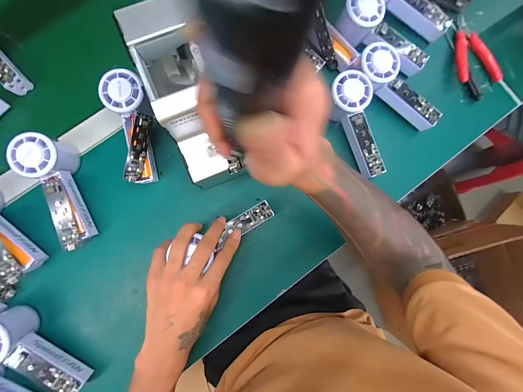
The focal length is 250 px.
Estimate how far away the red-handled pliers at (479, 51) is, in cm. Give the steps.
Edge pixels: (458, 15), (502, 80)
True size across the view ≈ 12.7 cm
Size in pixels = √((502 - 458)² + (80 - 15)²) = 78 px
Distance = focal length × true size / size in pixels = 250 × 12.7 / 78 = 40.7 cm
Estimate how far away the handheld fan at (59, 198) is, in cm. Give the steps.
Edge pixels: (26, 132), (94, 236)
True size across the view ≈ 16.9 cm
Size in pixels = √((94 - 26)² + (236 - 132)²) = 124 px
Distance = focal length × true size / size in pixels = 250 × 16.9 / 124 = 34.1 cm
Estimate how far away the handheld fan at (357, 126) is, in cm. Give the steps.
Edge pixels: (348, 69), (365, 177)
True size across the view ≈ 15.7 cm
Size in pixels = √((365 - 348)² + (177 - 69)²) = 109 px
Distance = focal length × true size / size in pixels = 250 × 15.7 / 109 = 36.0 cm
